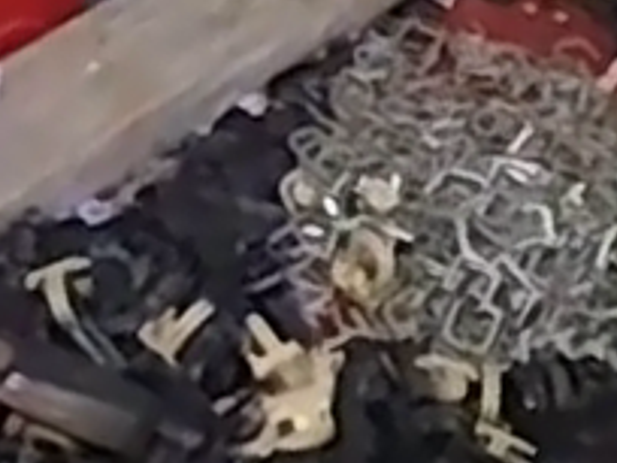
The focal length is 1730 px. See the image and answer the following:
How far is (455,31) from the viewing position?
775 millimetres

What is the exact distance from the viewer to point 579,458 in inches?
23.69

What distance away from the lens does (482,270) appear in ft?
2.086

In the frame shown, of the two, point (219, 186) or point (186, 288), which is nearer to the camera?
point (186, 288)

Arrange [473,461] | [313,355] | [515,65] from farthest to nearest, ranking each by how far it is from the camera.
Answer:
[515,65], [313,355], [473,461]

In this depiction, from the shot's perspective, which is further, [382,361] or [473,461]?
[382,361]

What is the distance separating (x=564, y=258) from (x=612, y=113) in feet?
0.387

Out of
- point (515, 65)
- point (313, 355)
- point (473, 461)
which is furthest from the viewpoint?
point (515, 65)

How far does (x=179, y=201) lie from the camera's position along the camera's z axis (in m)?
0.681

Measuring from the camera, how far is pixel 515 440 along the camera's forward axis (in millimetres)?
596

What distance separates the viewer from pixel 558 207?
65.0cm

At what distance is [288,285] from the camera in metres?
0.648

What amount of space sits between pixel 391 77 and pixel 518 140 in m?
0.078

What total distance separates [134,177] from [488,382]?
0.171 m

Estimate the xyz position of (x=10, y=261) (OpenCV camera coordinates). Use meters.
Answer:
(-0.106, 0.011, 0.623)

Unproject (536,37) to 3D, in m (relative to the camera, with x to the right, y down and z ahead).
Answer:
(0.103, -0.088, 0.777)

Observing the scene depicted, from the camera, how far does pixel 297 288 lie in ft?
2.130

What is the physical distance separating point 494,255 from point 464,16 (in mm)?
182

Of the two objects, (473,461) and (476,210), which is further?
(476,210)

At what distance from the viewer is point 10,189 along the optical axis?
63.7 centimetres

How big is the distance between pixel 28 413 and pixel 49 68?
0.176 meters

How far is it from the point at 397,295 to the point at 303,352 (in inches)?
2.06

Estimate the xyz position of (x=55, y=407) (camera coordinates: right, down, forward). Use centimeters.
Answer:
(-8.2, 5.7, 57.1)
